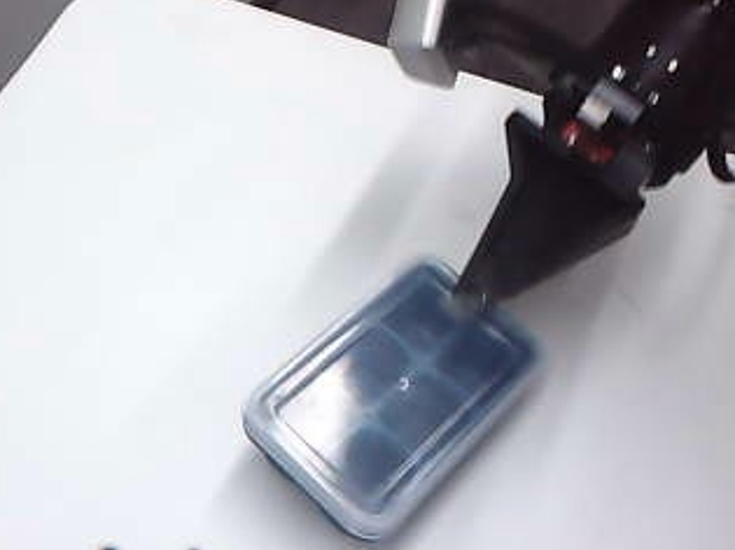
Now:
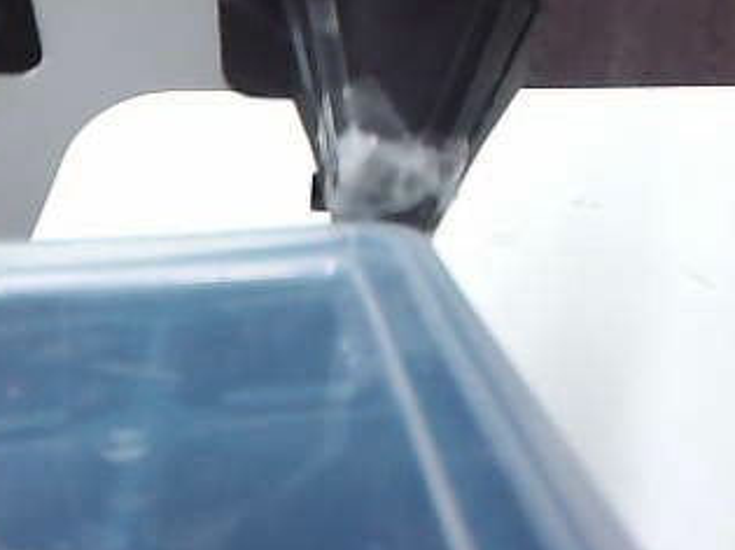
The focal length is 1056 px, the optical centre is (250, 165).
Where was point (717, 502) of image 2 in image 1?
[597, 496]
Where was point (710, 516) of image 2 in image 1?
[588, 506]
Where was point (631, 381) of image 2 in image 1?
[548, 372]
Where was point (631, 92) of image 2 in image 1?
hidden
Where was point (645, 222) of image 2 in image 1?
hidden
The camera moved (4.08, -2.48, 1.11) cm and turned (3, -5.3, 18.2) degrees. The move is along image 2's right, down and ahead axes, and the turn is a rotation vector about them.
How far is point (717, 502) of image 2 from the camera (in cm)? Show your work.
Same point in image 1: (597, 496)
Lens distortion: small
With the camera's turn undone = (597, 496) rotated by (-3, 5.3, -18.2) degrees = (815, 423)
Parallax in x = 815 - 717 = 98 px
Pixels from centre = 815 - 250 = 565 px
Depth = (focal length * move right - pixels from centre * move ahead) / parallax = (1056 * 4.08 - 565 * 1.11) / 98 = (4308.48 - 627.15) / 98 = 3681.33 / 98 = 37.6 cm
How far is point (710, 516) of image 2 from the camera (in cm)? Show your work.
Same point in image 1: (588, 506)
Lens distortion: small
With the camera's turn undone = (588, 506) rotated by (-3, 5.3, -18.2) degrees = (810, 436)
Parallax in x = 810 - 710 = 100 px
Pixels from centre = 810 - 250 = 560 px
Depth = (focal length * move right - pixels from centre * move ahead) / parallax = (1056 * 4.08 - 560 * 1.11) / 100 = (4308.48 - 621.6) / 100 = 3686.88 / 100 = 36.9 cm
